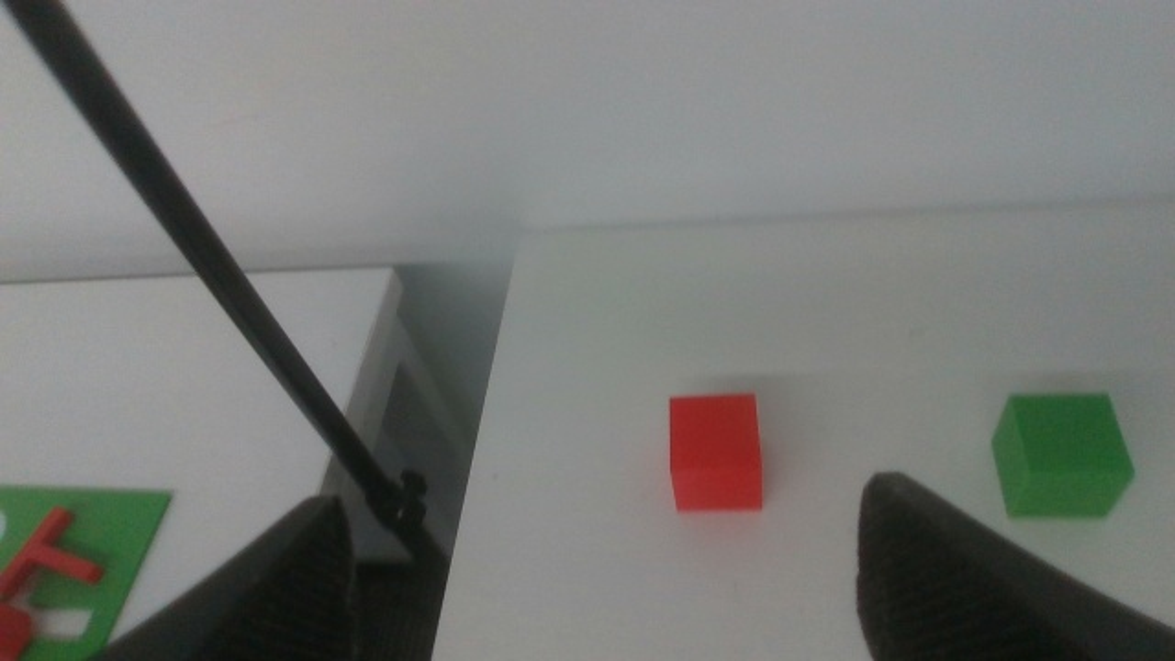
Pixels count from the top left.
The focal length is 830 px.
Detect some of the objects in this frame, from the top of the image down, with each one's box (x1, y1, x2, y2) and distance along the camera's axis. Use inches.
1. red plastic part: [670, 393, 762, 510]; 18.0 in
2. green cube: [991, 395, 1135, 518]; 16.5 in
3. green board: [0, 487, 171, 661]; 21.1 in
4. red plastic part: [0, 507, 103, 600]; 20.3 in

